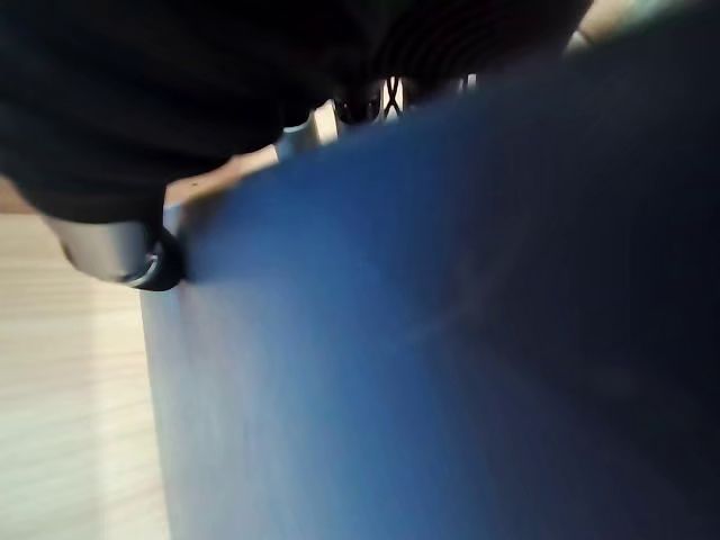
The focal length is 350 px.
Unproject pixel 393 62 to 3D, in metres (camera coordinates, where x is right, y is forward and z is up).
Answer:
(0.009, 0.067, 0.042)

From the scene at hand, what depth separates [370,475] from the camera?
68 mm

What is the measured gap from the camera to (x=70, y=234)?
0.262 feet

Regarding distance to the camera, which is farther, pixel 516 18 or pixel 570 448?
pixel 516 18

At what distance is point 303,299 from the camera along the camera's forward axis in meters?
0.079

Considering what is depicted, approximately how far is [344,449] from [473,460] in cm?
3.0

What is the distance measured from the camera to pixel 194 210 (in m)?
0.108

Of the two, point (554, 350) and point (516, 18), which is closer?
point (554, 350)

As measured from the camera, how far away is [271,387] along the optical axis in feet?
0.316

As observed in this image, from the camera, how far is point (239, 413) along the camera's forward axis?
0.115m

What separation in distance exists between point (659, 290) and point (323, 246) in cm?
5.1

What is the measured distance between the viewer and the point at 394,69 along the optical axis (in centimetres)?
6.8

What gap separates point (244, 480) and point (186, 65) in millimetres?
117

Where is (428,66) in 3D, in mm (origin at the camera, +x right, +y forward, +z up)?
(16, 69, 42)

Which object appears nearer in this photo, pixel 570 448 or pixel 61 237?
pixel 570 448

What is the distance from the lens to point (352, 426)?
0.072m

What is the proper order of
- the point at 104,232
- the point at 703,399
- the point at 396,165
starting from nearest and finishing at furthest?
1. the point at 703,399
2. the point at 396,165
3. the point at 104,232

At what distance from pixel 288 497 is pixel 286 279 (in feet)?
0.202

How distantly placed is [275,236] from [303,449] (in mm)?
53

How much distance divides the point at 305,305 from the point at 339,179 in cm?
2.8

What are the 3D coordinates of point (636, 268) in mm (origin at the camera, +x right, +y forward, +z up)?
(31, 38, 2)

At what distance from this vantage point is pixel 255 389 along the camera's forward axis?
4.08 inches

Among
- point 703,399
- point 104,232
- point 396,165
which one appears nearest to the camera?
point 703,399
